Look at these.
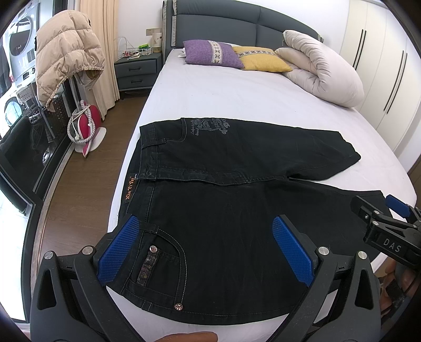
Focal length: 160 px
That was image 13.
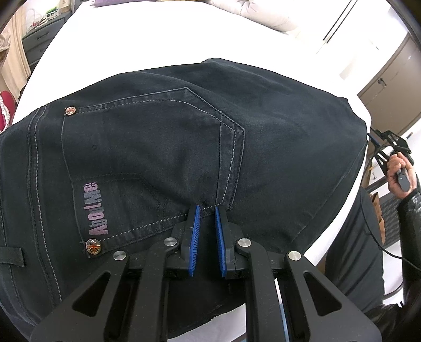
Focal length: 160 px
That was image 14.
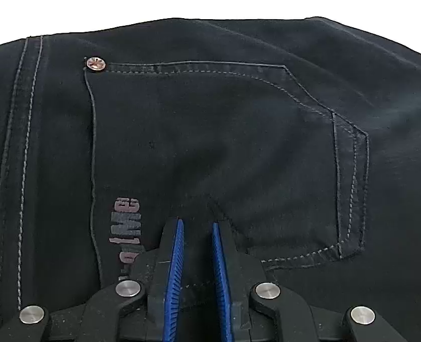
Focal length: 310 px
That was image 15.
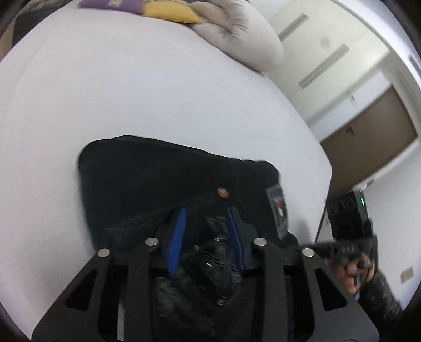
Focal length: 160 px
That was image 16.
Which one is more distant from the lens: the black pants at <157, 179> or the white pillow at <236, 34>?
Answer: the white pillow
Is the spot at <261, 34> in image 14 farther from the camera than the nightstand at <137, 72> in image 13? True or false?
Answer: false
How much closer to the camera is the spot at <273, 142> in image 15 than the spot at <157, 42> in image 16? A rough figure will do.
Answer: 0.26 m
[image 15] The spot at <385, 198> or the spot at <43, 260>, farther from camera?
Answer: the spot at <385, 198>
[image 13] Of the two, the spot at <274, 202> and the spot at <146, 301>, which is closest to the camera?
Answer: the spot at <146, 301>
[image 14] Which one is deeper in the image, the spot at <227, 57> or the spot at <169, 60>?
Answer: the spot at <227, 57>
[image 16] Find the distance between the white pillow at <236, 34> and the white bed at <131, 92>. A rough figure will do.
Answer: 0.79 m
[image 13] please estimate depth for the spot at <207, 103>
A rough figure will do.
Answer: 0.55 m
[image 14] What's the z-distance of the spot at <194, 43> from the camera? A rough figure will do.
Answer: 0.30 m
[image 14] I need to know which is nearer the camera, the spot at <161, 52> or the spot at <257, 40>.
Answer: the spot at <161, 52>
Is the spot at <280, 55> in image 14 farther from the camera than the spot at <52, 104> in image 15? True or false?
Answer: true
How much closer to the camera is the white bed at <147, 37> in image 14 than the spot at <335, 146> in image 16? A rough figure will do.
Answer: 1.62 m
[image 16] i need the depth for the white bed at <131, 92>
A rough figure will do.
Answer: 0.24 m
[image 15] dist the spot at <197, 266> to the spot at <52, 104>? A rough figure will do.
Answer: 0.10 m
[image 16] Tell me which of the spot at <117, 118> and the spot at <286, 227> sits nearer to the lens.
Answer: the spot at <117, 118>
